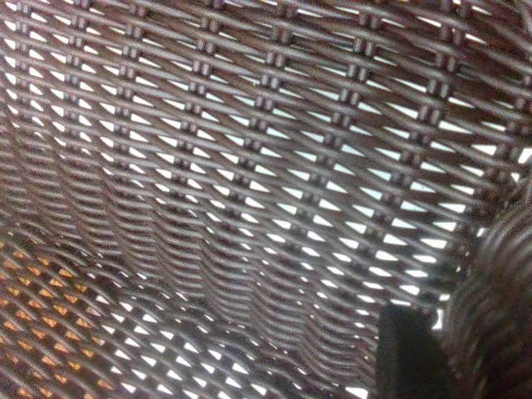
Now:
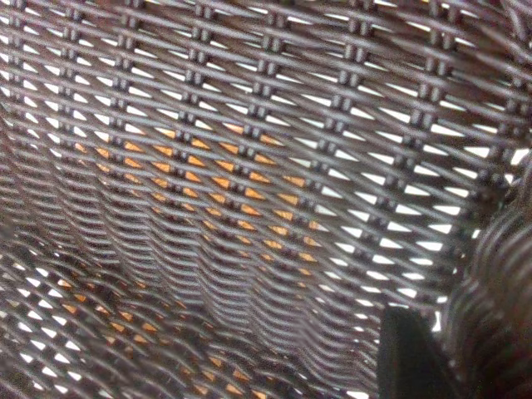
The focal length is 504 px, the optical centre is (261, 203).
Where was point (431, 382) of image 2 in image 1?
on the gripper
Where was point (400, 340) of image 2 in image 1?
on the gripper
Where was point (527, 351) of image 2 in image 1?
on the gripper
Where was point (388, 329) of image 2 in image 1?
on the gripper
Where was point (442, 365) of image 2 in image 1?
on the gripper
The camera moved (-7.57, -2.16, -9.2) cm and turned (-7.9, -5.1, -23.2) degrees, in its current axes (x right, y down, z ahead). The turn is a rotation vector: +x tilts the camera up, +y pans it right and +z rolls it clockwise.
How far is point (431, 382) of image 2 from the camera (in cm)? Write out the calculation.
Same point in image 1: it moves with the camera, so can't triangulate
Depth by eye ≈ 9.0 cm
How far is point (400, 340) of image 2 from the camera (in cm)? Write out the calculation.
Same point in image 1: it moves with the camera, so can't triangulate
Depth by eye ≈ 10.4 cm
